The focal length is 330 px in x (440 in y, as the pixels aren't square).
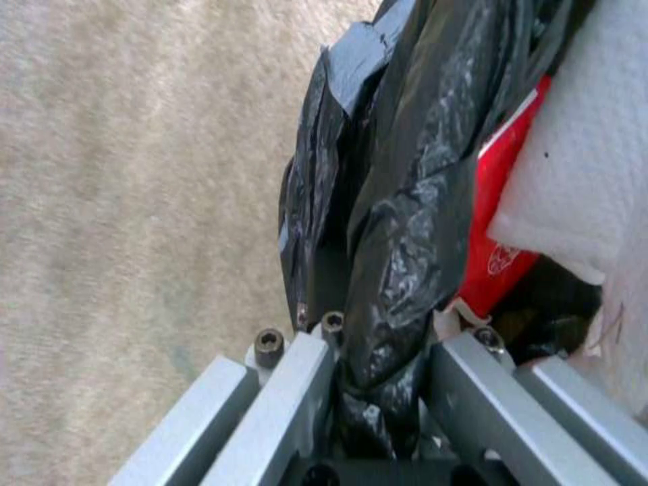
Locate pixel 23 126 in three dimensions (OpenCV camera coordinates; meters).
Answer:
(-0.237, -0.069, 0.260)

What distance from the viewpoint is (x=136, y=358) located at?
0.950 ft

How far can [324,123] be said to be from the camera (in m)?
0.114

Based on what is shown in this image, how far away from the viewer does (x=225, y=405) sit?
73mm

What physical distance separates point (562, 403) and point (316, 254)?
7.7cm

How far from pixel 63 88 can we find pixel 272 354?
0.965ft

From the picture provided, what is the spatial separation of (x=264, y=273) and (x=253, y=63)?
162 millimetres

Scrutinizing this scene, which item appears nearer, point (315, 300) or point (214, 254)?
point (315, 300)

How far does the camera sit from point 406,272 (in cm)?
7.5

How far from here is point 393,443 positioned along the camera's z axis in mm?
83

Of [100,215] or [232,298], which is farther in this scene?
[232,298]

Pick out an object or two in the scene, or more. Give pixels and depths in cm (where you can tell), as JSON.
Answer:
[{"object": "red packet", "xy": [484, 260]}, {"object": "black bag", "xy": [399, 223], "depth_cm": 7.5}]

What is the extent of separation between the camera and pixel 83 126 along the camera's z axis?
0.908ft

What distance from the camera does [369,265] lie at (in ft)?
0.259

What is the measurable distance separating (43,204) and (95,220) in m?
0.036

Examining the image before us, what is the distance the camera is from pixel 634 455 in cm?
6.2

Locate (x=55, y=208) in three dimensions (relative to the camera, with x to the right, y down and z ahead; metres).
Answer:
(-0.218, -0.021, 0.268)

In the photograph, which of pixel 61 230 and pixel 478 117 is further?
pixel 61 230
